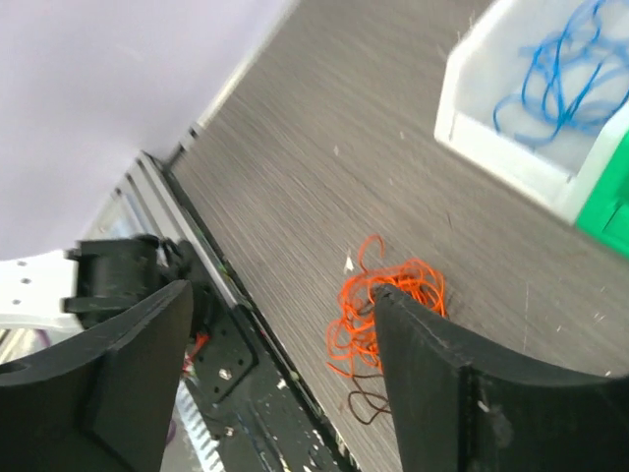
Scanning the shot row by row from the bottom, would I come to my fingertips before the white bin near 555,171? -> yes
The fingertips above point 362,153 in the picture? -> no
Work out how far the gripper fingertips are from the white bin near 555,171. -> 20.8 cm
